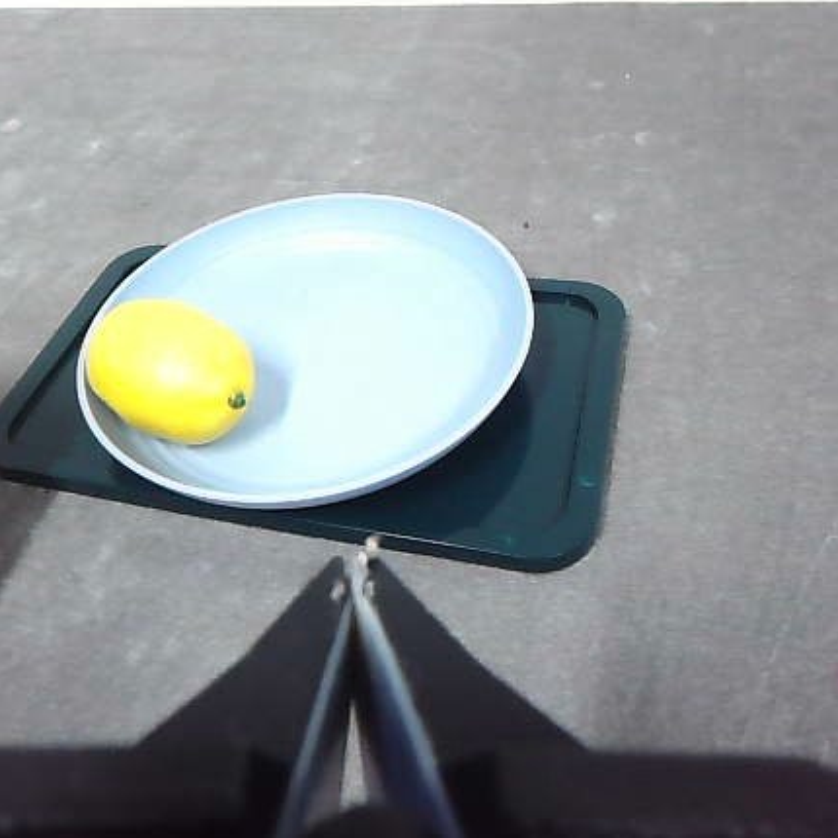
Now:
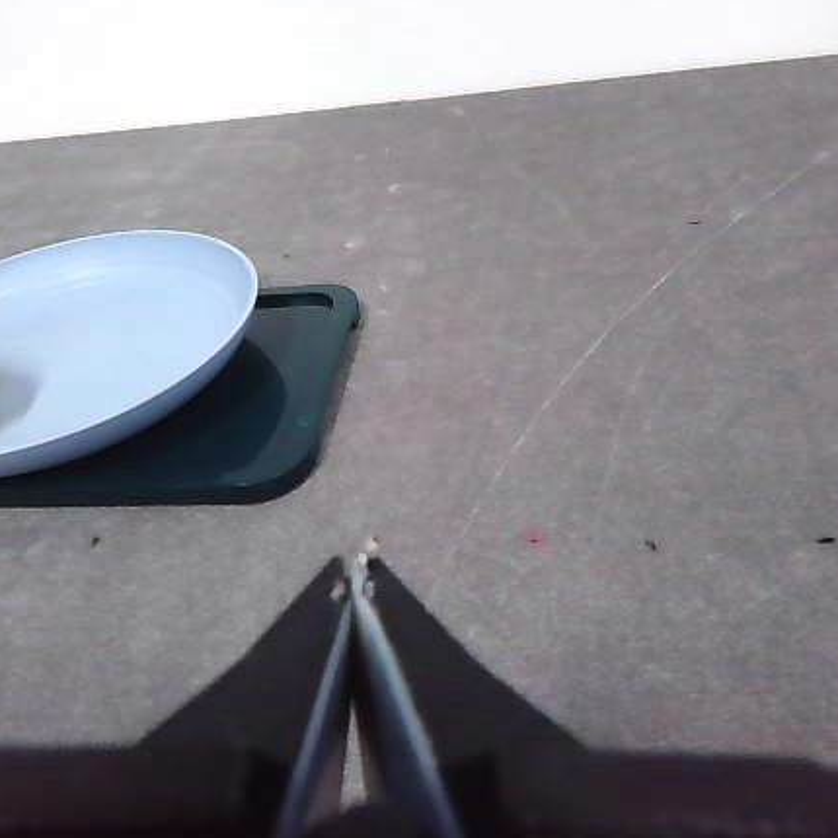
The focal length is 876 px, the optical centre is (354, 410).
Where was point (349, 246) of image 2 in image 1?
[598, 220]
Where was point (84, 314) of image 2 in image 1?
[323, 290]
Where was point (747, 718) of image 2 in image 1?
out of view
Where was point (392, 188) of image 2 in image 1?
[639, 138]
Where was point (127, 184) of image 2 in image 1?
[332, 90]
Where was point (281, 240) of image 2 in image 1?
[518, 201]
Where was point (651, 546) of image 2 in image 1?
out of view
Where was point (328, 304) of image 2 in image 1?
[592, 313]
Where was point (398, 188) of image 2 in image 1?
[646, 138]
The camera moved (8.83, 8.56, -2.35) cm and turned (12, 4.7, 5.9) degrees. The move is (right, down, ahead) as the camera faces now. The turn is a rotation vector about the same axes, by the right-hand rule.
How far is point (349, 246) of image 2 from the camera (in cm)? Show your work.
In image 1: (598, 220)
Lens distortion: small
With the camera's turn undone = (598, 220) rotated by (-12, -4.7, -5.9) degrees = (506, 389)
Shift in x = 506 − 349 = 157 px
Pixels from centre = 506 − 354 = 152 px
Depth = (focal length × move right − pixels from centre × move ahead) ÷ shift = (876 × 8.83 − 152 × (-2.35)) ÷ 157 = (7735.08 − (-357.2)) ÷ 157 = 8092.28 ÷ 157 = 51.5 cm
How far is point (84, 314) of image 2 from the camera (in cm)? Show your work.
In image 1: (323, 290)
Lens distortion: small
With the camera's turn undone = (323, 290) rotated by (-12, -4.7, -5.9) degrees = (248, 481)
Shift in y = 481 − 314 = 167 px
Pixels from centre = 481 − 410 = 71 px
Depth = (focal length × move down − pixels from centre × move ahead) ÷ shift = (876 × 8.56 − 71 × (-2.35)) ÷ 167 = (7498.56 − (-166.85)) ÷ 167 = 7665.41 ÷ 167 = 45.9 cm
